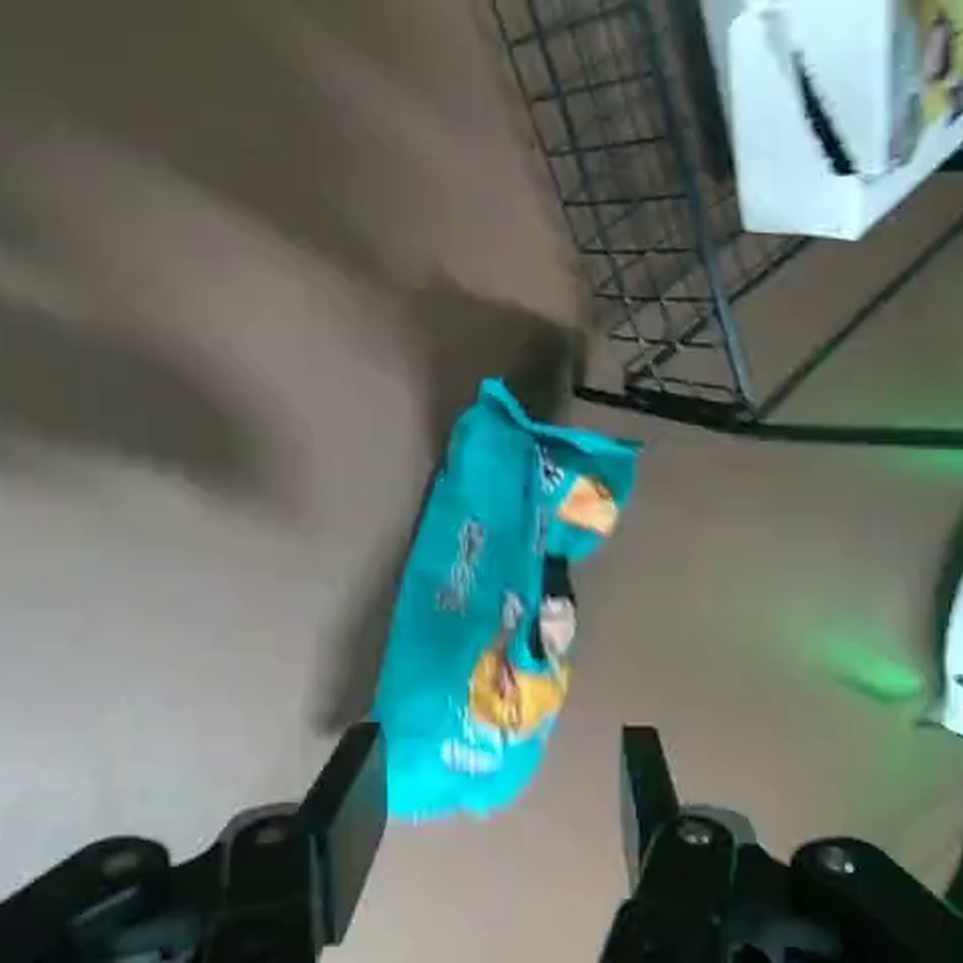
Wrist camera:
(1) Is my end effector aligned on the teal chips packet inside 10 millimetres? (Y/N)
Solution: N
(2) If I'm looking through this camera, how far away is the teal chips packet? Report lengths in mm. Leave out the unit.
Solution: 196
